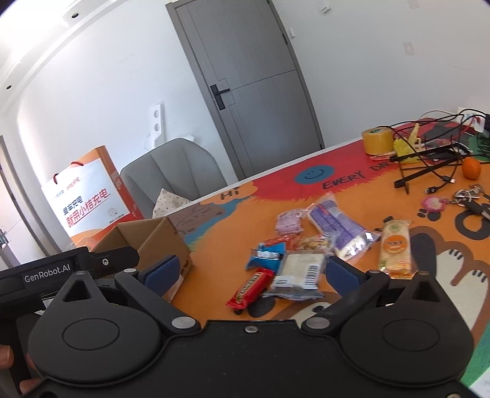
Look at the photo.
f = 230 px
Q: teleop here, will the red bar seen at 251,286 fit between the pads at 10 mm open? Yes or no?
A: No.
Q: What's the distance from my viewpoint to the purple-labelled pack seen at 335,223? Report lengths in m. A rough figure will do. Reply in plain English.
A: Measured from the camera, the purple-labelled pack seen at 335,223 is 0.30 m away.
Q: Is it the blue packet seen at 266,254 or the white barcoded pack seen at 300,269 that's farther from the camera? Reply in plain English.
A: Comparing the white barcoded pack seen at 300,269 and the blue packet seen at 266,254, the more distant object is the blue packet.
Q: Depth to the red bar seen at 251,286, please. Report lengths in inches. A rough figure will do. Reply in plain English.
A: From where the picture was taken, the red bar seen at 251,286 is about 11 in away.
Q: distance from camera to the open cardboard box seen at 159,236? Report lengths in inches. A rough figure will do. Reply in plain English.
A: The open cardboard box seen at 159,236 is at a depth of 12 in.
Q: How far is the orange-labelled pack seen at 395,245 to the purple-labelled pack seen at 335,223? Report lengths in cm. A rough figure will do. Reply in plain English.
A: The distance of the orange-labelled pack seen at 395,245 from the purple-labelled pack seen at 335,223 is about 9 cm.
